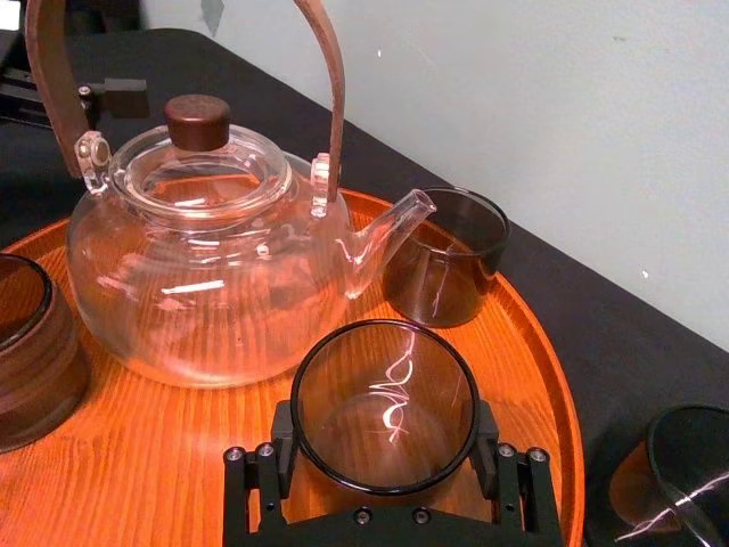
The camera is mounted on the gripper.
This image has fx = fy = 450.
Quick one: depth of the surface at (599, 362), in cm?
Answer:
About 27.0 centimeters.
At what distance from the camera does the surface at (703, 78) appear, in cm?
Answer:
About 25.1 centimeters.
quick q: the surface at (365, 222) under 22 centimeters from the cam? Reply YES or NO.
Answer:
NO.
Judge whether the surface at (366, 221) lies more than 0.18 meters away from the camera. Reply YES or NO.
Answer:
YES.
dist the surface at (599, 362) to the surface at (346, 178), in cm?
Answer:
About 25.5 centimeters.
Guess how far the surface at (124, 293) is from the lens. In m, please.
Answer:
About 0.189 meters.
